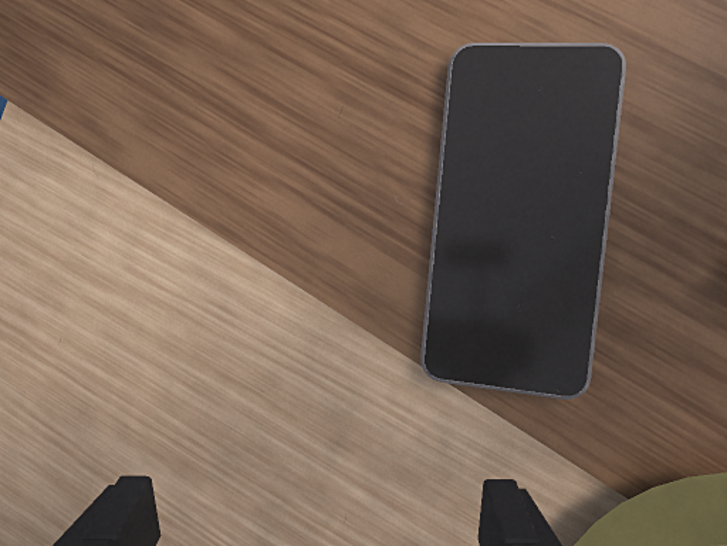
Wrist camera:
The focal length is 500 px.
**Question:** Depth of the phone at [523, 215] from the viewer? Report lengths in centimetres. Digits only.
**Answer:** 22

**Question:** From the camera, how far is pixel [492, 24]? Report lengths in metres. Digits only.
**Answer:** 0.23

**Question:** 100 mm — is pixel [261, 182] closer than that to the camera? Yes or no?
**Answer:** No

